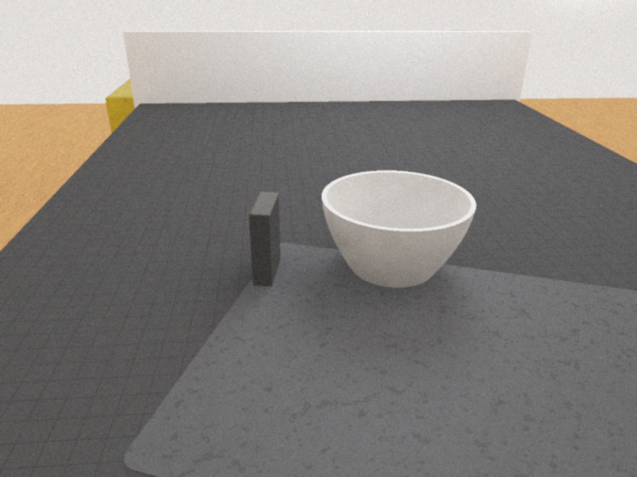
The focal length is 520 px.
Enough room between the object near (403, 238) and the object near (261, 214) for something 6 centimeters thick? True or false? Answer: false
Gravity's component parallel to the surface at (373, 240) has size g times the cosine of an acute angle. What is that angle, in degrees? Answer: 13
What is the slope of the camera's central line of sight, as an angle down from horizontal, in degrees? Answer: 28
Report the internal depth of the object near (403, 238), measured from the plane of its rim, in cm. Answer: 7
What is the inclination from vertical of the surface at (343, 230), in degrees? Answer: 13
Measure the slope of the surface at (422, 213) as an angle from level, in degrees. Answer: 67
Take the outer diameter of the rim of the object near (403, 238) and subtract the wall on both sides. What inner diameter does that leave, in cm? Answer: 13
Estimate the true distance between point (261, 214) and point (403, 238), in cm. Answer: 12
